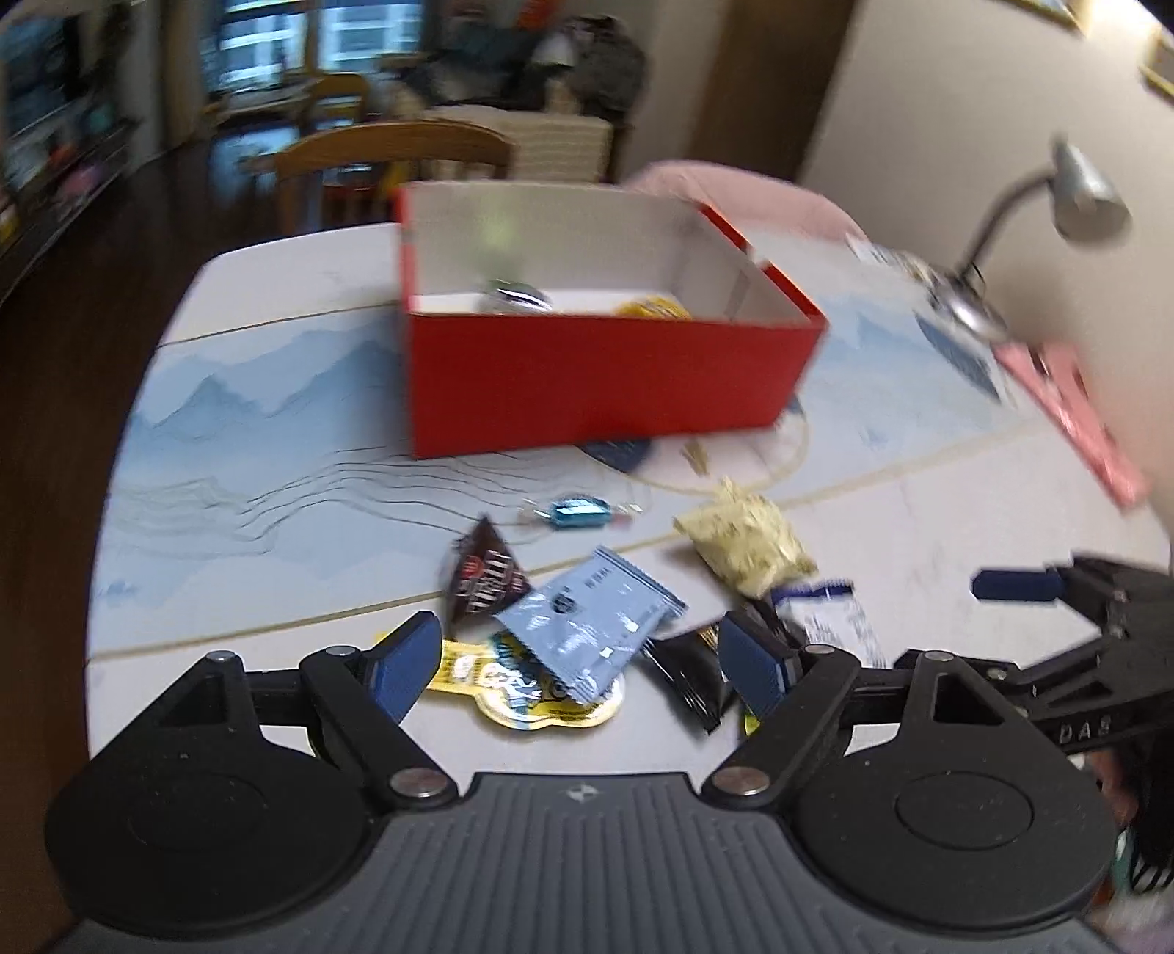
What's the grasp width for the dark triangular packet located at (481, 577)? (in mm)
About 42 mm across.
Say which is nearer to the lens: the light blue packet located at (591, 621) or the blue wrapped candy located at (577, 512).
The light blue packet sits closer.
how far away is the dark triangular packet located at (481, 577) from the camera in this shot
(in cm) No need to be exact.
I'd say 26 cm.
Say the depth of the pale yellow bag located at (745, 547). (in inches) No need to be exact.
I'd estimate 12 in.
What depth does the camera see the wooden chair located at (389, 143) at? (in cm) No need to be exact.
About 82 cm.
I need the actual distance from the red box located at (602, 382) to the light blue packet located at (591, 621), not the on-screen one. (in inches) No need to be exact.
It's about 6 in.
